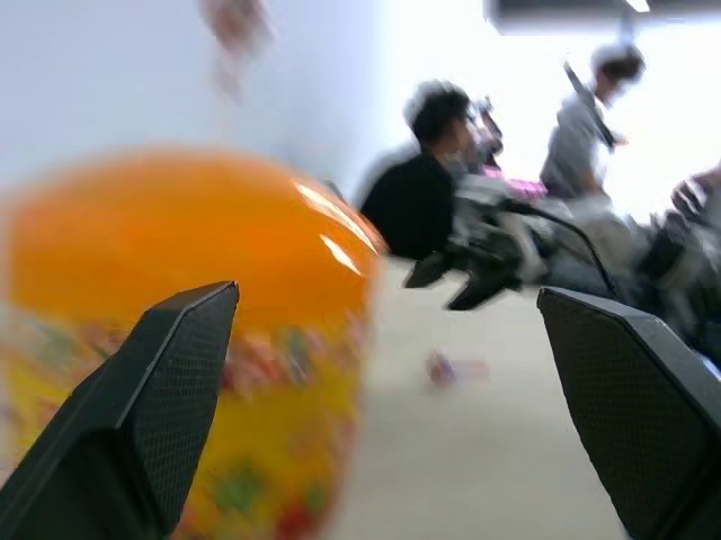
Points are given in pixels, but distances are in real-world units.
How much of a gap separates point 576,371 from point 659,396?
0.022 meters

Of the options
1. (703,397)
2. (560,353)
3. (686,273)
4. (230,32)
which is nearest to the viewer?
(703,397)

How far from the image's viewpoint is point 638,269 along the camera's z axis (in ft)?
1.324

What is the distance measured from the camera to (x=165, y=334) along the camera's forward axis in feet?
0.218

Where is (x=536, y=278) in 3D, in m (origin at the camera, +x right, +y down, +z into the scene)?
(0.147, 0.006, 0.370)

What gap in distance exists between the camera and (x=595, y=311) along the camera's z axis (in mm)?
78

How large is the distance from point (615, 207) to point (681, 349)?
390 millimetres

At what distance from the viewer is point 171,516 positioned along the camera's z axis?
65mm

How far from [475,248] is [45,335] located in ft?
1.051

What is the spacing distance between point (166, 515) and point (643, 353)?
75 millimetres

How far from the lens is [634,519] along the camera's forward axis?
6.7cm

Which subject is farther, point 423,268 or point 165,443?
point 423,268

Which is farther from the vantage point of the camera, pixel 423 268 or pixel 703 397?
pixel 423 268

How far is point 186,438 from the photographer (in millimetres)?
71

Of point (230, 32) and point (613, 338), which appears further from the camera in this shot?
point (230, 32)

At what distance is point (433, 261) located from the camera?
16.71 inches

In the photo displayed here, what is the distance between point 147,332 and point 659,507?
7.9cm

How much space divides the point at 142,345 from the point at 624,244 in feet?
1.411

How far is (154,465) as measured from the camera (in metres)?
0.060

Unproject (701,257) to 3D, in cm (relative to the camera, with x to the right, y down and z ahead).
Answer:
(30.8, -1.3, 39.6)

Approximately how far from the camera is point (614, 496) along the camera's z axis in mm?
72

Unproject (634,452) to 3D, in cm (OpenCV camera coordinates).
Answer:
(4.2, 2.8, 6.7)

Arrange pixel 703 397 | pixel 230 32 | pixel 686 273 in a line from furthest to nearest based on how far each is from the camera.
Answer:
pixel 230 32
pixel 686 273
pixel 703 397
